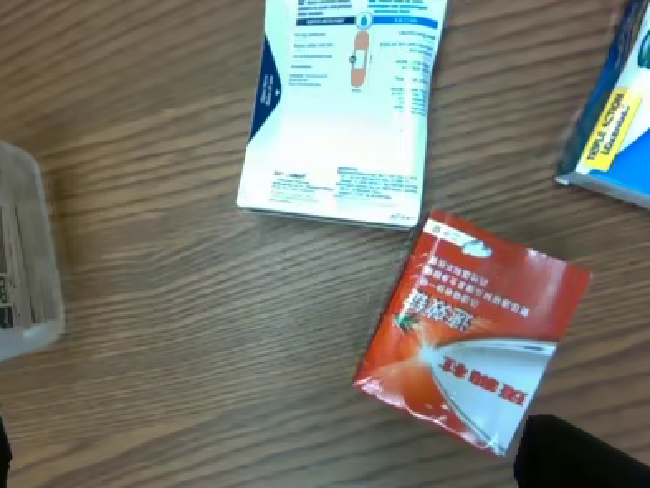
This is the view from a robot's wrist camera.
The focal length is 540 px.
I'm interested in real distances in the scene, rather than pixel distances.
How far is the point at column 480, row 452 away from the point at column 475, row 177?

Around 132 millimeters.

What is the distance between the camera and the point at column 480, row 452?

Maybe 267 millimeters.

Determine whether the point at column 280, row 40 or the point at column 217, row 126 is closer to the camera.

That would be the point at column 280, row 40.

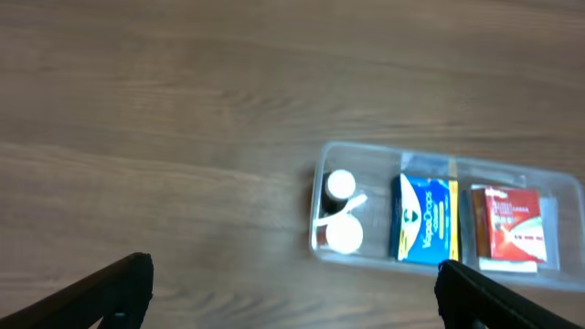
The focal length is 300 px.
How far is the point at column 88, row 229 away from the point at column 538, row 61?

Around 756 millimeters.

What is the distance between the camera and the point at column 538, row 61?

Maybe 513 millimeters.

